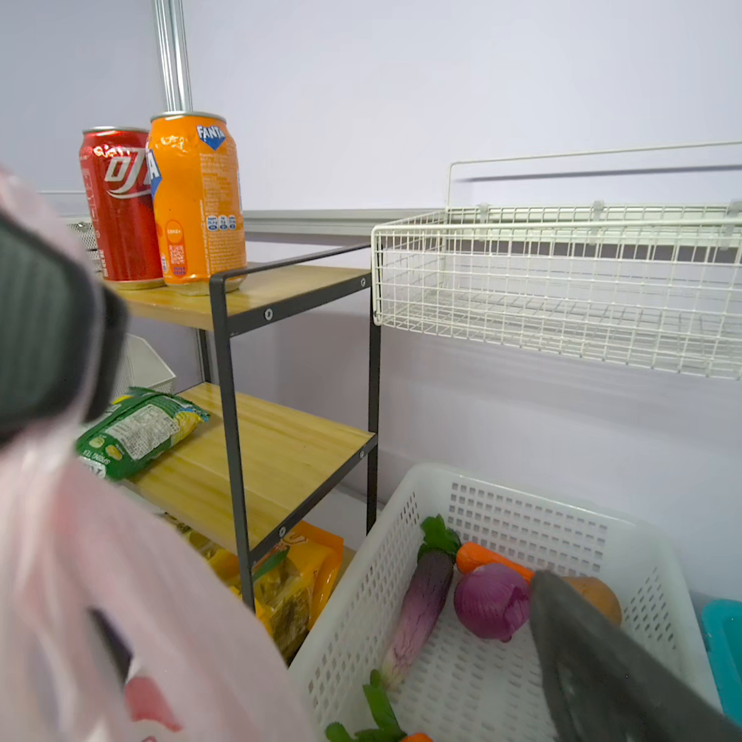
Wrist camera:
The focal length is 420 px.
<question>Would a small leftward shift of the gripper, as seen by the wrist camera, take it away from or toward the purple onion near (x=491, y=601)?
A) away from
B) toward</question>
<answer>A) away from</answer>
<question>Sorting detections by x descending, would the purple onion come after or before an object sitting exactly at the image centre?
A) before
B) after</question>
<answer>A) before</answer>
